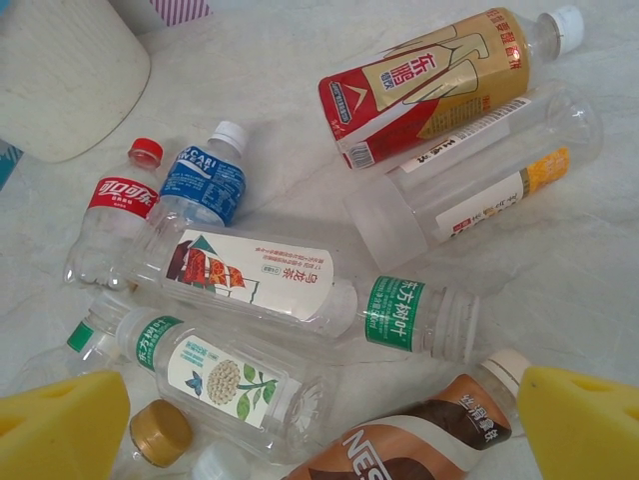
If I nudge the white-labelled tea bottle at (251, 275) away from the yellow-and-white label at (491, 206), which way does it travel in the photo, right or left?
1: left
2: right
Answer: 1
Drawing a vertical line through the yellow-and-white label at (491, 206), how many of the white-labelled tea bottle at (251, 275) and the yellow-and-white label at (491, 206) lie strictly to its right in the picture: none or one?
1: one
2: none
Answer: 2
